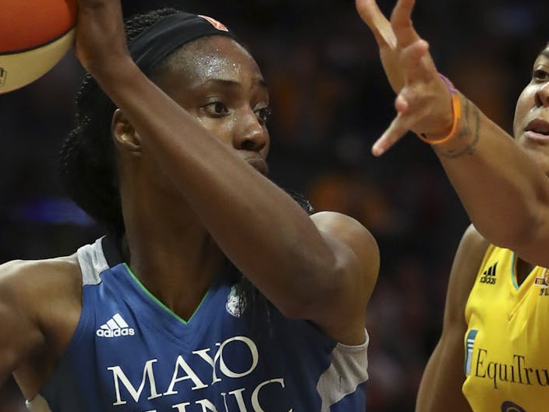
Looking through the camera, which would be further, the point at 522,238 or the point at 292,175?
the point at 292,175

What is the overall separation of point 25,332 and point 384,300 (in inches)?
539

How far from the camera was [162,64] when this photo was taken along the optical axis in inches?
250

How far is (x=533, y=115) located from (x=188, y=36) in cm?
101

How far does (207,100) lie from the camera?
6267mm

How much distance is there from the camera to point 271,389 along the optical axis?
6.31 meters

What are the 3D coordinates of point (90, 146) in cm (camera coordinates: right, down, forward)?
(-43, -14, 689)

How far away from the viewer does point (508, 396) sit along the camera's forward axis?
7.06 m

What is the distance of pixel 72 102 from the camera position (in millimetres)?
21280

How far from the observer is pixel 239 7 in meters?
24.6

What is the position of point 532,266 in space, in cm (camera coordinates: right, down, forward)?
(65, 15, 730)

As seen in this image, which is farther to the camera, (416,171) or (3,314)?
(416,171)

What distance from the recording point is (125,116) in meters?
5.99

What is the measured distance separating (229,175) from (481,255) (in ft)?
7.92

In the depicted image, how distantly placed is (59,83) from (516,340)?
1427 centimetres

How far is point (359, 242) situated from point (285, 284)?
0.65 meters

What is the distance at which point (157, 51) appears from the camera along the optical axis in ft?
21.0

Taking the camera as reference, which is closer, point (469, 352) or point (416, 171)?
point (469, 352)

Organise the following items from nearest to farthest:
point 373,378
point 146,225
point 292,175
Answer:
1. point 146,225
2. point 373,378
3. point 292,175

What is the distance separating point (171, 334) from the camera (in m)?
6.38

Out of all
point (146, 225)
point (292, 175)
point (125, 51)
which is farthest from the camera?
point (292, 175)

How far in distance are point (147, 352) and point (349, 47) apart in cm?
1845

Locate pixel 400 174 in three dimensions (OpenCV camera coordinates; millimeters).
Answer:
(1006, -252, 23277)
